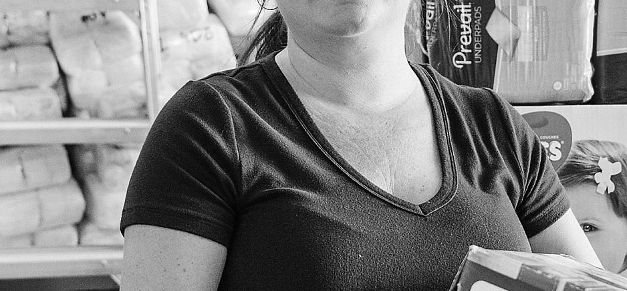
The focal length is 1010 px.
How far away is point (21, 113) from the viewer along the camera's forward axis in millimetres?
2120

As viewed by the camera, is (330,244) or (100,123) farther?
(100,123)

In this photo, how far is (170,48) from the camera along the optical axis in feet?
7.19

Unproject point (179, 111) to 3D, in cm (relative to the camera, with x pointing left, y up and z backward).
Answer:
(14, 4, -105)

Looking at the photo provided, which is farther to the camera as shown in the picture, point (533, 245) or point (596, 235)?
point (596, 235)

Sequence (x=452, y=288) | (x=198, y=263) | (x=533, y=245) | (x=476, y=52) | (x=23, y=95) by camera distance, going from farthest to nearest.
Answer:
(x=23, y=95) → (x=476, y=52) → (x=533, y=245) → (x=198, y=263) → (x=452, y=288)

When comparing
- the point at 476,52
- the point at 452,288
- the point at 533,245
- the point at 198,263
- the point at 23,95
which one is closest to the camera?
the point at 452,288

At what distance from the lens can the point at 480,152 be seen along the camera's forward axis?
3.87 feet

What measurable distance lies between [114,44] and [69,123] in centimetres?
26

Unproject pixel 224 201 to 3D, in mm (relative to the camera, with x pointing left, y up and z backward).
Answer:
(88, -55, -1018)

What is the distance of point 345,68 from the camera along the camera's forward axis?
3.75 feet

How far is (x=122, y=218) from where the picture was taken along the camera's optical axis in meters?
1.01

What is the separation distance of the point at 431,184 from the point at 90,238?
4.09ft

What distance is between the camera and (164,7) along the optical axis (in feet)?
7.08

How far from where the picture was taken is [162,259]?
0.98m

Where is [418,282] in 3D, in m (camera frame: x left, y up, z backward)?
(-0.11, -0.14, -1.02)

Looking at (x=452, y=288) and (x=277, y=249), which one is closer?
(x=452, y=288)

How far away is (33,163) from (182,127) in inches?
47.8

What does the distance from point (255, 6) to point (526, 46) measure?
73 centimetres

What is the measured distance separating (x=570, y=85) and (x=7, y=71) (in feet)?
3.76

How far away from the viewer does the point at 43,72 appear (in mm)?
2137

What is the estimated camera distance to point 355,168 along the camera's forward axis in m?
1.07

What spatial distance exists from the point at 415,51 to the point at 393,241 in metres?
0.75
